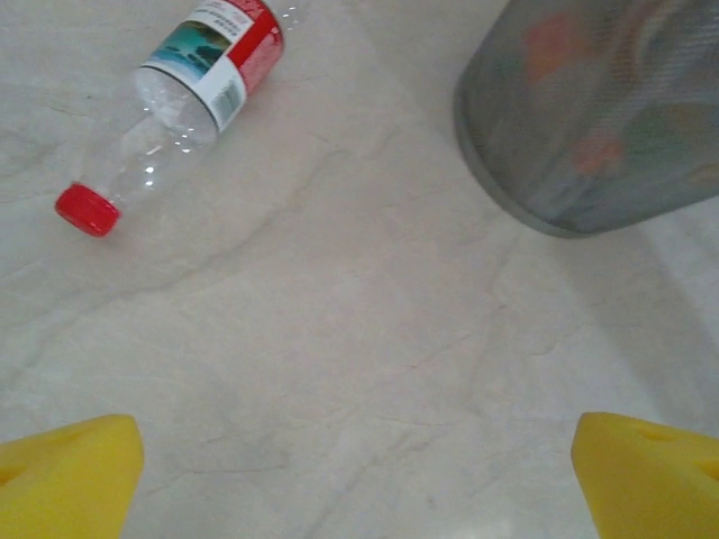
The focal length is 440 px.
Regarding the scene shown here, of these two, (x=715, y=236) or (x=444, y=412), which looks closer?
(x=444, y=412)

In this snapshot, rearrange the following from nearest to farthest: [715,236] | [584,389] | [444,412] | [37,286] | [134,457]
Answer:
[134,457], [37,286], [444,412], [584,389], [715,236]

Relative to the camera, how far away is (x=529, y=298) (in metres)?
0.374

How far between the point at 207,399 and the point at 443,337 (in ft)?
0.579

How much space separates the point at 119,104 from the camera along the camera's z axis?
10.95 inches

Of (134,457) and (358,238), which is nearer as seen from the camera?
(134,457)

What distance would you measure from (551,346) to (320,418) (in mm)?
203

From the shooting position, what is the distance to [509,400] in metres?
0.343

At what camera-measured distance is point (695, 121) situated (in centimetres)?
24.6

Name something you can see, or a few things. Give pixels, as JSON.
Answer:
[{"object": "grey mesh bin", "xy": [584, 135]}]

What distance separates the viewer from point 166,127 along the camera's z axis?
277mm

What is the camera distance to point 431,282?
351 millimetres

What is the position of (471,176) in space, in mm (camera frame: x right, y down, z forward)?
(105, -84, 391)

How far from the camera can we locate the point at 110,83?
0.320m

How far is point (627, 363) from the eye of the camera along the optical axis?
38.5cm

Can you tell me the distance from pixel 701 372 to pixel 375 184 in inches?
13.83

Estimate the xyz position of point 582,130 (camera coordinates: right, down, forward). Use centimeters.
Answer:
(15.3, -9.3, 29.2)

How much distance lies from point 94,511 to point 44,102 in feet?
1.062
